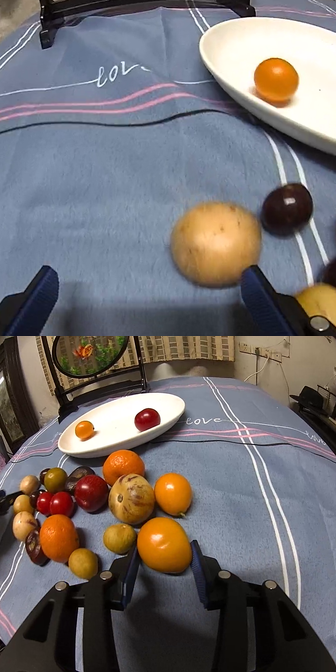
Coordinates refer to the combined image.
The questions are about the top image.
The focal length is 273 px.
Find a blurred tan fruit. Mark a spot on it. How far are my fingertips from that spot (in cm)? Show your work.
Where the fingertips would meet: pixel (149, 266), depth ≈ 13.1 cm
Blurred tan fruit: pixel (215, 244), depth ≈ 11.6 cm
Forward = object depth - fingertip depth = 11.6 - 13.1 = -1.5 cm
Right of the fingertips ≈ 2.9 cm
Down from the fingertips ≈ -1.3 cm
Straight-line distance = √(forward² + right² + down²) = √((-1.5)² + 2.9² + (-1.3)²) = 3.5 cm
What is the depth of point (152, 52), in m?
0.28
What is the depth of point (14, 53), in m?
0.34
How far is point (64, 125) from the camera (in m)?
0.21
